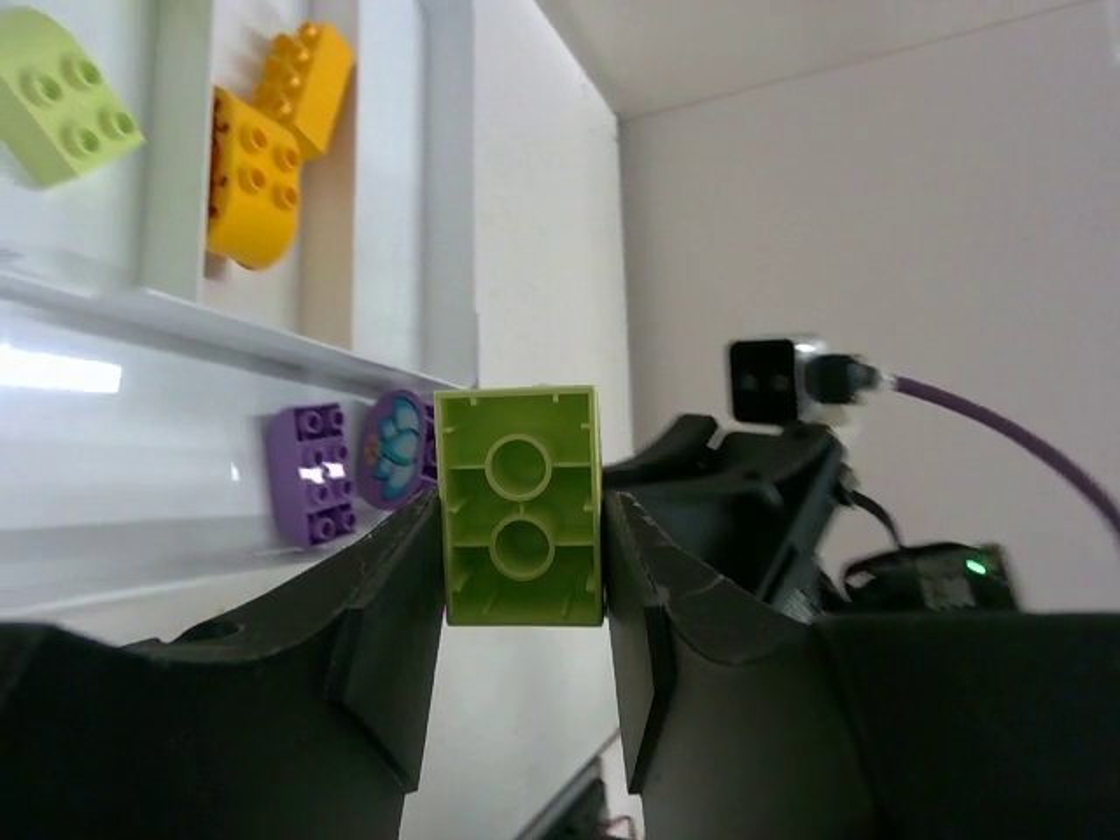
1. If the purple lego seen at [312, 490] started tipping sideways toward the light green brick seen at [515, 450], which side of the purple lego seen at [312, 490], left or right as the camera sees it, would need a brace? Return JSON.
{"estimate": "right"}
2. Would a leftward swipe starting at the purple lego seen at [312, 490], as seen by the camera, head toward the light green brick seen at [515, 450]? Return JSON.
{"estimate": "no"}
